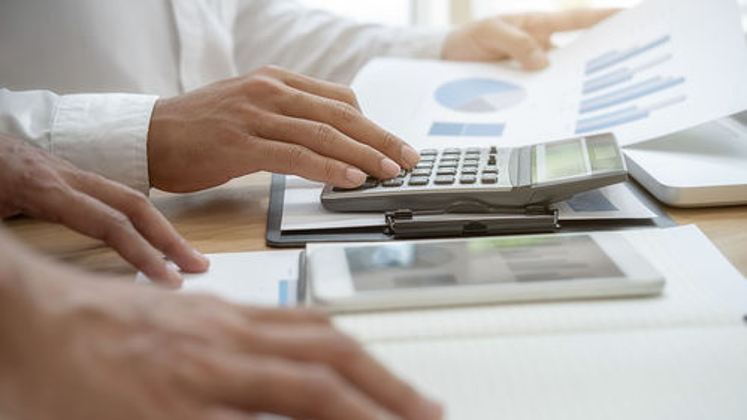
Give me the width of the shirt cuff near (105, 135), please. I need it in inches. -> 2.5
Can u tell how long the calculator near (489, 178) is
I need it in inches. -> 7.0
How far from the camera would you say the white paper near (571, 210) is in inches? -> 28.8
